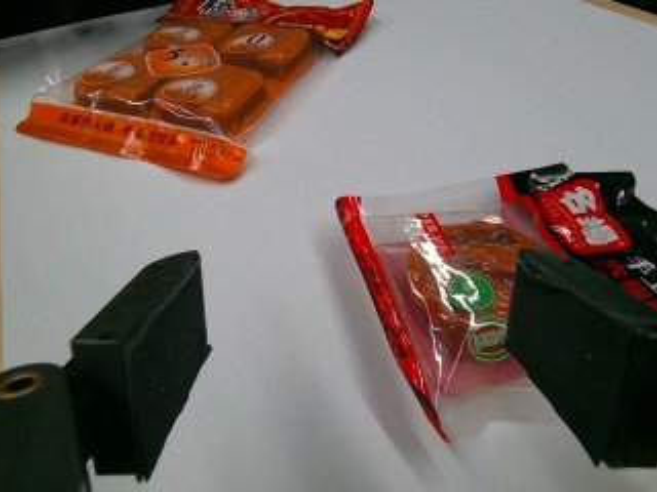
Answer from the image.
depth from camera for point <95, 144>
a) 28.4 cm b) 119.1 cm c) 243.8 cm d) 58.2 cm
a
Order the orange packet located at <173, 87> and point <592, 468> by distance to the camera: which is closest?
a) point <592, 468> b) the orange packet located at <173, 87>
a
please estimate depth for point <329, 302>
a) 41.9 cm b) 19.6 cm
b
what is distance of point <621, 425> to the camera
a) 0.8 cm b) 1.6 cm c) 7.0 cm d) 3.3 cm
c
How far is point <15, 154> from me, looking through this camera?
a) 28.7 cm b) 13.6 cm
a
